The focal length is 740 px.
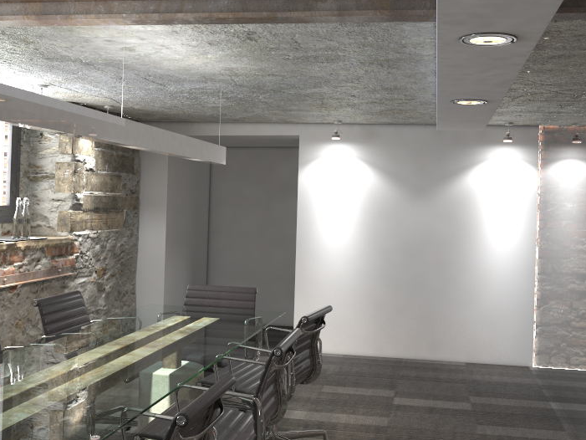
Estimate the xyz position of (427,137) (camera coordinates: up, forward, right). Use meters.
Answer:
(0.75, 6.74, 1.23)

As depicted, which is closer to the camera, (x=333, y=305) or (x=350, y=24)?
(x=350, y=24)

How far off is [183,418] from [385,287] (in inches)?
197

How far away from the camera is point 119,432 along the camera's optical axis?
4466mm

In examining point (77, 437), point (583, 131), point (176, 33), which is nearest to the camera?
point (77, 437)

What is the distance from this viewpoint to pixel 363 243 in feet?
22.5

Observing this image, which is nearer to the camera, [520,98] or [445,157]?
[520,98]

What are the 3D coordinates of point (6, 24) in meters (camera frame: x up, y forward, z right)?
(0.77, 2.91, -1.12)

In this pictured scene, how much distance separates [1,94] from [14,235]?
10.6 feet

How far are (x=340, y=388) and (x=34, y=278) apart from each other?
2395 mm

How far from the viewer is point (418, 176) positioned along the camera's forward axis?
6.77 meters

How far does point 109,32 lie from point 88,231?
3.14 m

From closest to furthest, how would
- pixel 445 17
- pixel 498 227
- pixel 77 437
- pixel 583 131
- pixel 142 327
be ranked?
pixel 77 437
pixel 445 17
pixel 142 327
pixel 583 131
pixel 498 227

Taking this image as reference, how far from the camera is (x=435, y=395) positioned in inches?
218

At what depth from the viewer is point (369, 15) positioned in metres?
2.58

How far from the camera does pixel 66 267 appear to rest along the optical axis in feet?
19.2

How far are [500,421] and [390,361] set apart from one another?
1.83m

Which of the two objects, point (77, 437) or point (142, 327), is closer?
point (77, 437)

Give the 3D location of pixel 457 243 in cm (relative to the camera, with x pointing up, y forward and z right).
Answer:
(-22, 671, 150)

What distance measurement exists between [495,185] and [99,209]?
350cm

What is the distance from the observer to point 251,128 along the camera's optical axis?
706 centimetres

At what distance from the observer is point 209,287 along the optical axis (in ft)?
16.1

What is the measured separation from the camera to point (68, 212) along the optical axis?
235 inches
